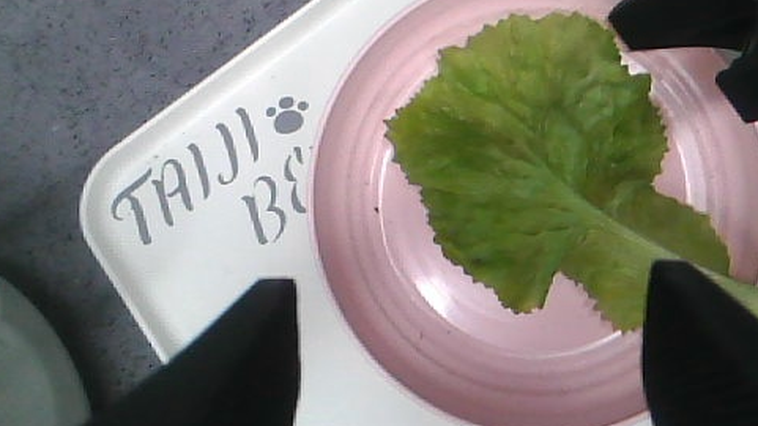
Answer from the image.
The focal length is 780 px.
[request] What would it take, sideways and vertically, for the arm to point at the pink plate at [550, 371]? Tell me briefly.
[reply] Shift it 3.9 centimeters right and 15.4 centimeters down.
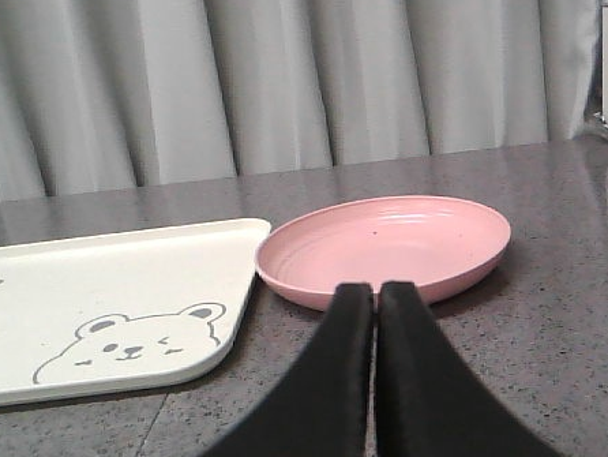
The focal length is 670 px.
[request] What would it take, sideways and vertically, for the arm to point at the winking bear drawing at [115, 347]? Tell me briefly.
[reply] Shift it 17.2 centimeters left and 20.6 centimeters down.
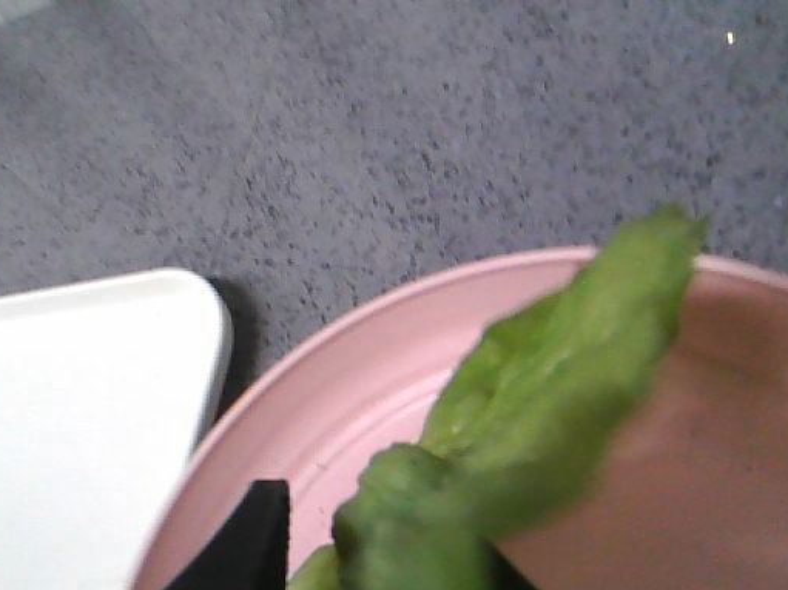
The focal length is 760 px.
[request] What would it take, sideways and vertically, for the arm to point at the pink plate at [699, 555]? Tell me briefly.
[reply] Shift it 7.4 centimeters right and 2.8 centimeters down.
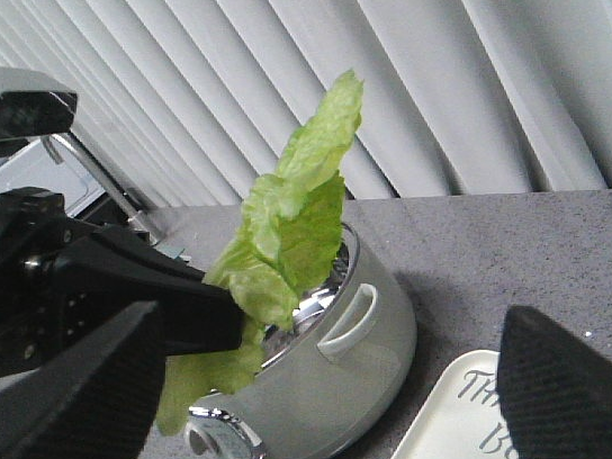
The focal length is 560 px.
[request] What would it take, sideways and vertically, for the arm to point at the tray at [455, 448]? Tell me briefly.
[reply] Shift it 9.8 centimeters right and 27.6 centimeters down.
